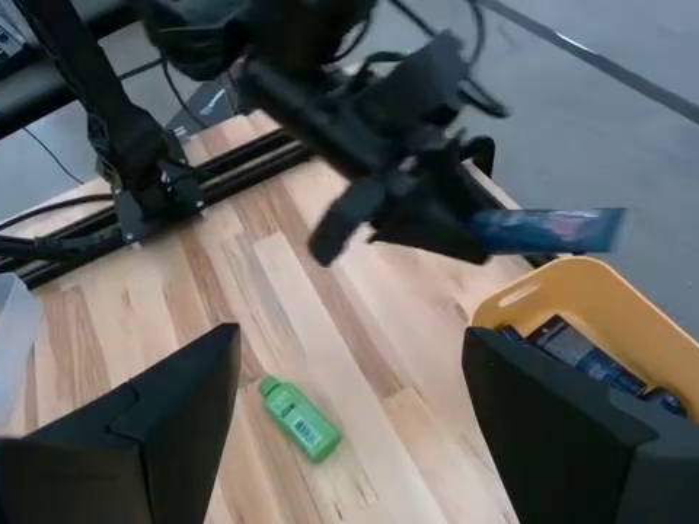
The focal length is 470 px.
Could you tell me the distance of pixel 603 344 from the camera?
0.48m

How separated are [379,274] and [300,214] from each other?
152 millimetres

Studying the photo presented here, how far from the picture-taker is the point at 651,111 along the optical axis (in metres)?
1.96

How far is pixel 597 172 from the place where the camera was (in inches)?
71.12

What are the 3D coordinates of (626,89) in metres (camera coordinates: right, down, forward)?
(1.143, -0.716, 2.060)

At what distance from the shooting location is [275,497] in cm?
44.0

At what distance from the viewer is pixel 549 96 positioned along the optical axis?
6.863 ft

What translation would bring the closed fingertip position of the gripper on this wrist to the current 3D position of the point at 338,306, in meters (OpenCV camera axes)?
(-0.015, 0.033, 0.447)

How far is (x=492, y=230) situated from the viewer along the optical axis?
31.6 centimetres

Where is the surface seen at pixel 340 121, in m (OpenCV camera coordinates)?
(-0.007, -0.092, 0.310)

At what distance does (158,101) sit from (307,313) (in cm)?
212.2

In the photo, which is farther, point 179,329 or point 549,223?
point 179,329

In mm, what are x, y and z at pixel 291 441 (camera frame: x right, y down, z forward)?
(-58, 179, 468)

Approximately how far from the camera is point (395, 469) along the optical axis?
444mm

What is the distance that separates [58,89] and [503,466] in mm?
1029

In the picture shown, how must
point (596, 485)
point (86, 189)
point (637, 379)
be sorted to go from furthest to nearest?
1. point (86, 189)
2. point (637, 379)
3. point (596, 485)

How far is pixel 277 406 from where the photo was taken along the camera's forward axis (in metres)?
0.47

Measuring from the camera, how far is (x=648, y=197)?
1.71 meters

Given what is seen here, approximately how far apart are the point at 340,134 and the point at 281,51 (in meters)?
0.06

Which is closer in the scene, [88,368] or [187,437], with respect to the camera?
[187,437]

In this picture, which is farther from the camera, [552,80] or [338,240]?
[552,80]

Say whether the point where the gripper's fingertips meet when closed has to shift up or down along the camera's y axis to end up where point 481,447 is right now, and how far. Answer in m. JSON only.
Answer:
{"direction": "down", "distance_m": 0.153}

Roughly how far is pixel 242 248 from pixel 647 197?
160.4 centimetres

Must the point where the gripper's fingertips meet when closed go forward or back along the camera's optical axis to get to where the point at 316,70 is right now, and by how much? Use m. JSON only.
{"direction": "forward", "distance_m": 0.185}

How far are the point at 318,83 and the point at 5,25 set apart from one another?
1.03 m

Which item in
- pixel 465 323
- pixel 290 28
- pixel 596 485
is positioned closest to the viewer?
pixel 596 485

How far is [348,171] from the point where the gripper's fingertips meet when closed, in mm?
227
